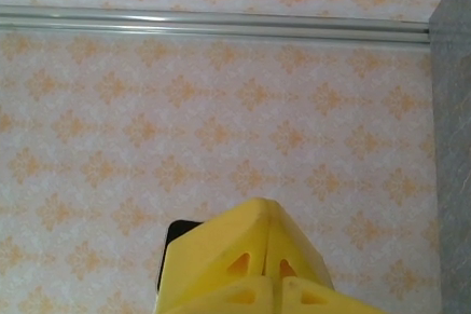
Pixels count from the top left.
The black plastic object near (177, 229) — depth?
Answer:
In camera coordinates, the black plastic object near (177, 229) has a depth of 20.3 centimetres.
